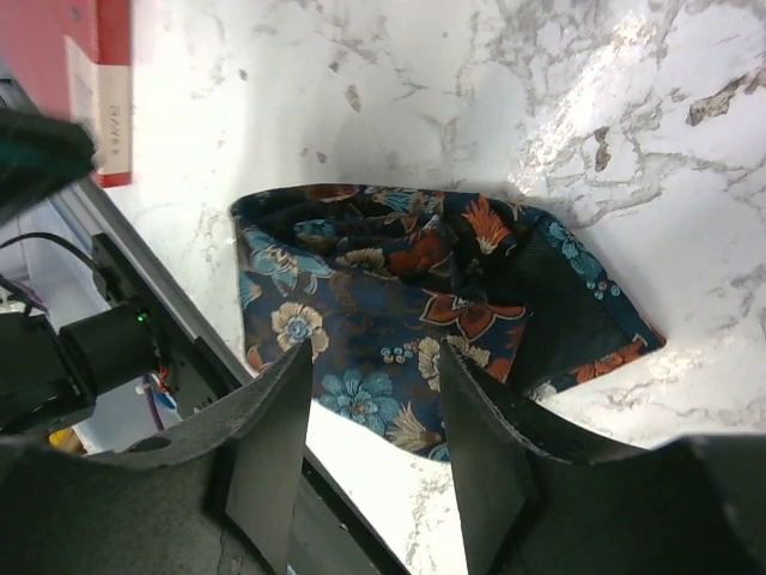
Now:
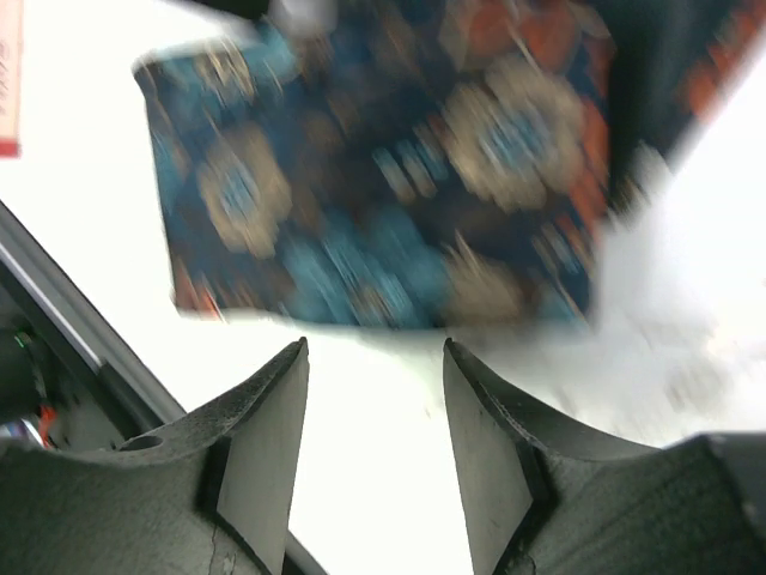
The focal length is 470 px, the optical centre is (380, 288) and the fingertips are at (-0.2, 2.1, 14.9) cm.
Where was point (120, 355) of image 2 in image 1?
[212, 335]
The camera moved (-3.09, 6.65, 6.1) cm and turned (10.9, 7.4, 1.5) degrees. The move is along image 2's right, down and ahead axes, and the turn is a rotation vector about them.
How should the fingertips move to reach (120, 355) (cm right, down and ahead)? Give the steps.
In image 1: (212, 335)
Lens distortion: small
With the camera's turn undone = (212, 335) rotated by (-10.9, -7.4, -1.5) degrees = (134, 440)
Shift in y = 440 - 355 = 85 px
Pixels from centre = 440 - 288 = 152 px
Depth = (focal length * move down - pixels from centre * move ahead) / shift = (470 * 6.65 - 152 * 6.1) / 85 = (3125.5 - 927.2) / 85 = 2198.3 / 85 = 25.9 cm
Right of the camera ~ -14.5 cm
Down from the camera ~ 3.7 cm
Offset = (right, down, depth) - fingertips = (-14.5, 3.7, 25.9) - (-0.2, 2.1, 14.9) = (-14.3, 1.6, 11.0) cm
Would closing now pinch that exact spot? no
